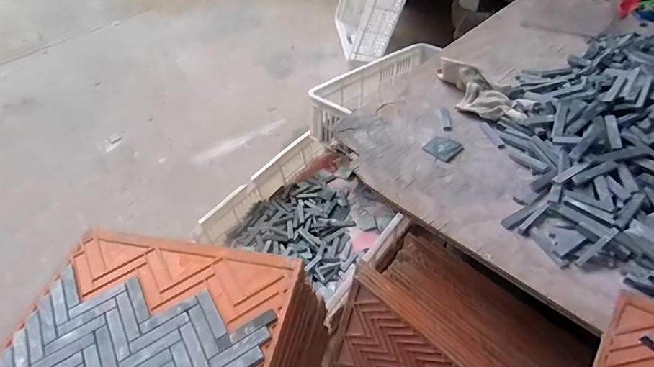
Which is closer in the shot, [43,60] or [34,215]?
[34,215]

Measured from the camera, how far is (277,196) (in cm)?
122.2

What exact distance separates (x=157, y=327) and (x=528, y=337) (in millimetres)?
536

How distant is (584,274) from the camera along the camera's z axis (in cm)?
51.5

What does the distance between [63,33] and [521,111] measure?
234.1 cm

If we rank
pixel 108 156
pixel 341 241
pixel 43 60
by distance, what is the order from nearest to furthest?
pixel 341 241 < pixel 108 156 < pixel 43 60

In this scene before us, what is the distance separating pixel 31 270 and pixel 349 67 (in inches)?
52.15

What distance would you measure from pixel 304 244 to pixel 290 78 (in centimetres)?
87.4

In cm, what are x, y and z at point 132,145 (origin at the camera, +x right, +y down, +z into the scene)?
(-72.5, -14.4, 154.7)

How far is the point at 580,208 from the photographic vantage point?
554mm

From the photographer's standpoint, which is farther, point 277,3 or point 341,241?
point 277,3

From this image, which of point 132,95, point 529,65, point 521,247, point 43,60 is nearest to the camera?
point 521,247

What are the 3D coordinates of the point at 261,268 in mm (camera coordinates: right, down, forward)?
(-77, 99, 484)

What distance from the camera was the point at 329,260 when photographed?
1070mm

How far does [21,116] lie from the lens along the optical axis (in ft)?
5.540

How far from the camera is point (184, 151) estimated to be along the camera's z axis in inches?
59.00

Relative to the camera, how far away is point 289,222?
3.741 feet

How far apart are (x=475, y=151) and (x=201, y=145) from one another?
43.35 inches

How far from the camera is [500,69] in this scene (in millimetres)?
866

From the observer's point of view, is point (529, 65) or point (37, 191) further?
point (37, 191)

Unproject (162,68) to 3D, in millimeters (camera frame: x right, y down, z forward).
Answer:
(-721, -503, 1814)

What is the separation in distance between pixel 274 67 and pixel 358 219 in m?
0.895

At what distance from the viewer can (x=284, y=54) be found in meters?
1.829
